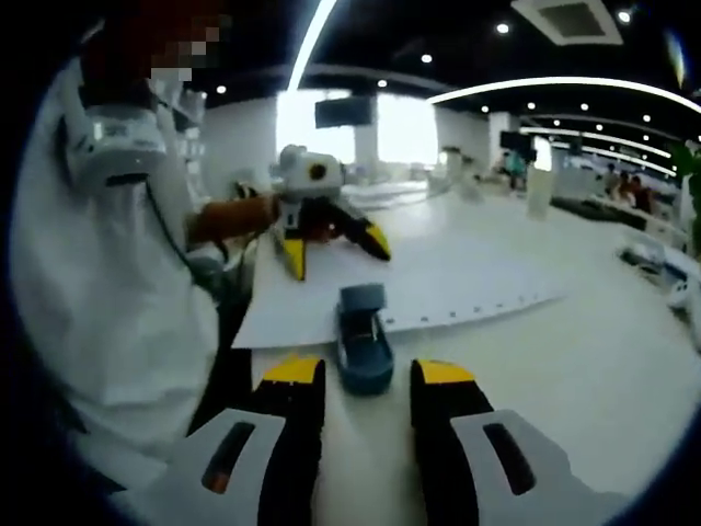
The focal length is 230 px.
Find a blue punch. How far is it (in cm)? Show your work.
Pixel: (364, 342)
Edges: (337, 340), (387, 339)
Apparent span = √((387 − 337)² + (340 − 339)²) = 50 px
Real span ≈ 2.7 cm
Distance = focal length × real span / apparent span = 230 × 2.7 / 50 = 12.4 cm
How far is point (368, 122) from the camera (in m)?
2.14
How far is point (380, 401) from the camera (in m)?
0.10
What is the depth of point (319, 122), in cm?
218.0
